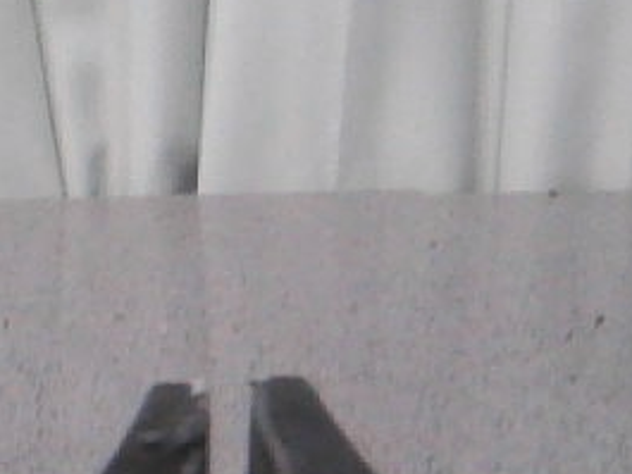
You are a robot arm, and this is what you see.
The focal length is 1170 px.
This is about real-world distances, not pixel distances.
The Euclidean distance from point (330, 34) to point (513, 5) measures 11.2 cm.
Comparing point (473, 410) and point (416, 46), the more distant object is point (416, 46).
In camera coordinates, point (504, 301) has a depth of 53.5 cm.
From the viewpoint of this photo, point (330, 34) is 67.6 cm away.
The distance between the lens and point (280, 34) is 67.4 cm.
Point (513, 5) has a depth from the camera of 69.8 cm.
The camera is separated from point (96, 341) by 47.6 cm.
